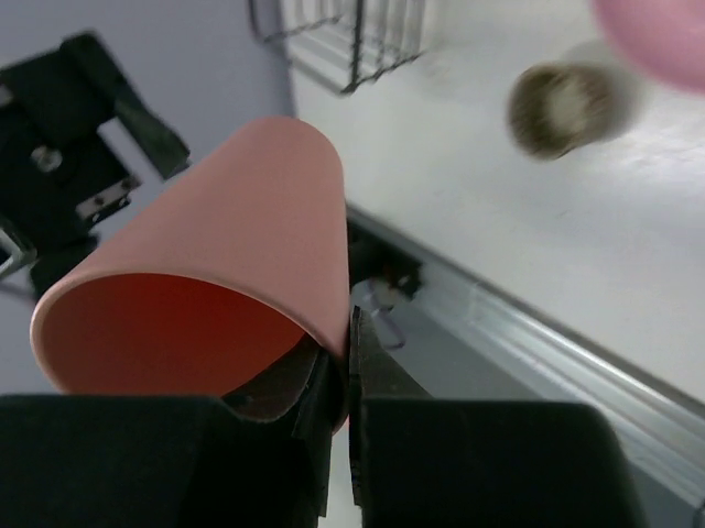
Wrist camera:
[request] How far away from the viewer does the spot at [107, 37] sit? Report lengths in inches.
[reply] 25.1 in
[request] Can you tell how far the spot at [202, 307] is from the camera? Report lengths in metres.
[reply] 0.170 m
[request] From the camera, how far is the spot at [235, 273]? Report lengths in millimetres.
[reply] 99 mm
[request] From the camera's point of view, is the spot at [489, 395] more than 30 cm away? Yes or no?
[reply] yes
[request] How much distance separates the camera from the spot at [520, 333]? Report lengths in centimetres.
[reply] 48.0 cm
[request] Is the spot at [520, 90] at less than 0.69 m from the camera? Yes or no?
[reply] yes
